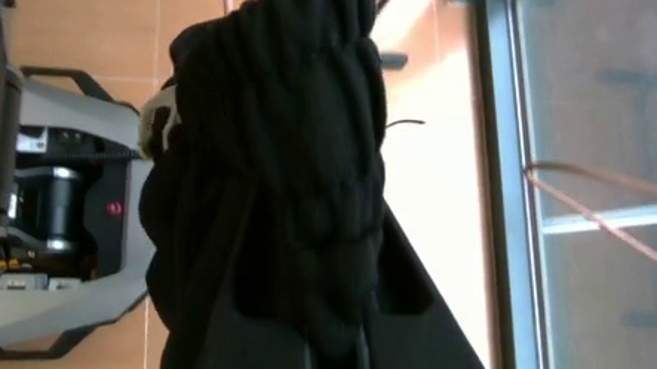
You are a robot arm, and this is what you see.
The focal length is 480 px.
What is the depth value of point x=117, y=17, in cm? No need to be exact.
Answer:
133 cm
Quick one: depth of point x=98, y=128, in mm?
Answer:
1006 mm
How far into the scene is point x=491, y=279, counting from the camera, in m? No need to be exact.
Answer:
1.36 m
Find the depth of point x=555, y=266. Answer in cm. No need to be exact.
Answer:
139 cm
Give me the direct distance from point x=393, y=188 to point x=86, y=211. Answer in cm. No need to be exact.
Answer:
77 cm
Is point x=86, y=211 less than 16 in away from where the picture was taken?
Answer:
no
